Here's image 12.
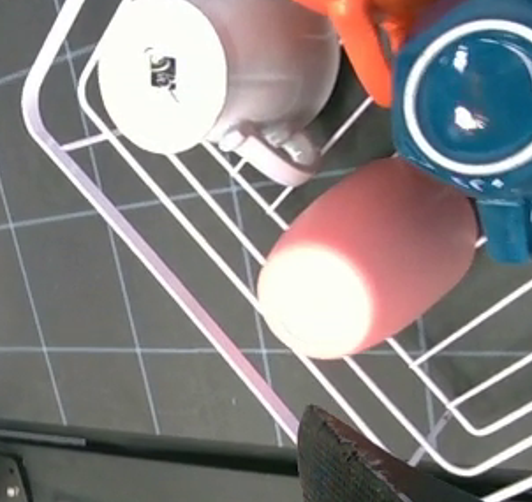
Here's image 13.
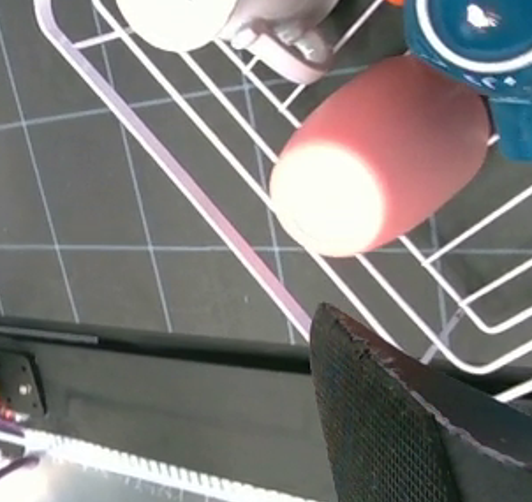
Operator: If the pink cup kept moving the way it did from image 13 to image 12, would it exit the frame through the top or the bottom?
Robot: the bottom
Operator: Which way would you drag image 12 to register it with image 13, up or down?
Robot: up
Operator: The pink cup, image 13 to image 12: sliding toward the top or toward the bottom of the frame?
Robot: toward the bottom
